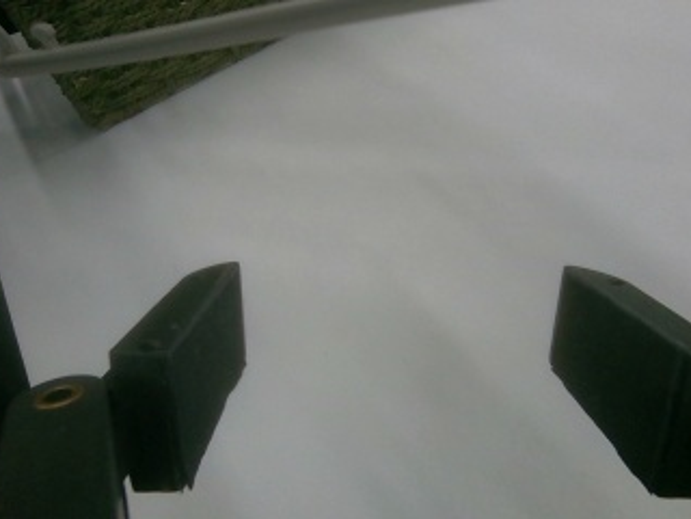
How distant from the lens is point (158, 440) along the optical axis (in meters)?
0.069

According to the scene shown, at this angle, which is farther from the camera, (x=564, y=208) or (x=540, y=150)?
(x=540, y=150)

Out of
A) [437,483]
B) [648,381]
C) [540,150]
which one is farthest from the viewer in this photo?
[540,150]

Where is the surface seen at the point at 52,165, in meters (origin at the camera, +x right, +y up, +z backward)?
(-0.193, 0.062, -0.312)

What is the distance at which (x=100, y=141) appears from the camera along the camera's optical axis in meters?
0.319

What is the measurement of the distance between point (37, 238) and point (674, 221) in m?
0.344

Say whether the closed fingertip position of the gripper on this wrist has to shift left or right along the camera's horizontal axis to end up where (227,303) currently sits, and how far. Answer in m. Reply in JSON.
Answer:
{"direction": "left", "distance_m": 0.034}

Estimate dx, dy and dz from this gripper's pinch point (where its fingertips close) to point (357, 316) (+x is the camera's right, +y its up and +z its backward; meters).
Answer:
(-0.006, -0.020, -0.107)

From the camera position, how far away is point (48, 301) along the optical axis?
0.249 m

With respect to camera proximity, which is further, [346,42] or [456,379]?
[346,42]

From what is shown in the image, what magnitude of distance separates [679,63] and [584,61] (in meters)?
0.056

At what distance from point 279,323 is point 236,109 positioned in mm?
170

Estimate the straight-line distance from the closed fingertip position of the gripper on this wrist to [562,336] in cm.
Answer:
3.9

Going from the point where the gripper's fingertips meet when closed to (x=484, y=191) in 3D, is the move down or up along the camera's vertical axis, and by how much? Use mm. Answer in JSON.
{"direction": "up", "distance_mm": 43}

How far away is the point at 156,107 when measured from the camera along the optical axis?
33.3 centimetres

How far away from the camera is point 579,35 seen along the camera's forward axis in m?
0.319

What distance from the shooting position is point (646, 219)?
0.746ft

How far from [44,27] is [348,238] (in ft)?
0.712

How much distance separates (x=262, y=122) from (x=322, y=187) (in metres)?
0.076

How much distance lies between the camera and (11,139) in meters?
0.334

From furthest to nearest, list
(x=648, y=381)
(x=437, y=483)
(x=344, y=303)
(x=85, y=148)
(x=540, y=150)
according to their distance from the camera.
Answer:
(x=85, y=148) → (x=540, y=150) → (x=344, y=303) → (x=437, y=483) → (x=648, y=381)

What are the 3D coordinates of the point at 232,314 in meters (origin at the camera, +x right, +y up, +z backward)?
(-0.023, -0.011, -0.095)

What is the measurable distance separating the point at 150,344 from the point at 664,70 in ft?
1.123

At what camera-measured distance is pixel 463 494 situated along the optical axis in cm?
17.2

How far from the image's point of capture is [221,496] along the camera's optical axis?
18.3cm

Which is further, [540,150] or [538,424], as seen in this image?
[540,150]

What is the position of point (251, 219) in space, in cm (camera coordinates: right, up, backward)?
(-5.2, 2.2, -26.3)
